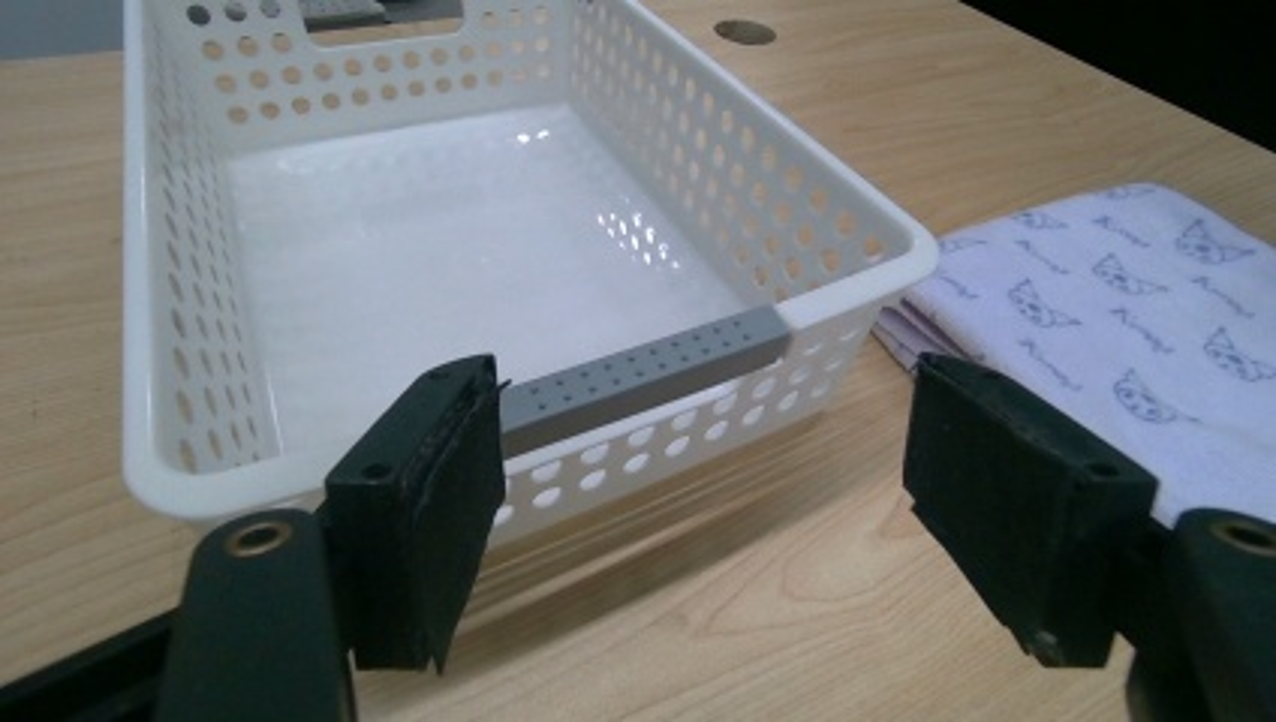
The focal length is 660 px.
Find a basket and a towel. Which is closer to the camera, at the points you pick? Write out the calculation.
Basket: pixel (513, 188), depth ≈ 33.6 cm
Towel: pixel (1099, 293), depth ≈ 27.7 cm
Compare the depths: 27.7 < 33.6
Answer: towel
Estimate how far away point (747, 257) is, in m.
0.276
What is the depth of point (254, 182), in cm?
32.3
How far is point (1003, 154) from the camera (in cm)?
40.7
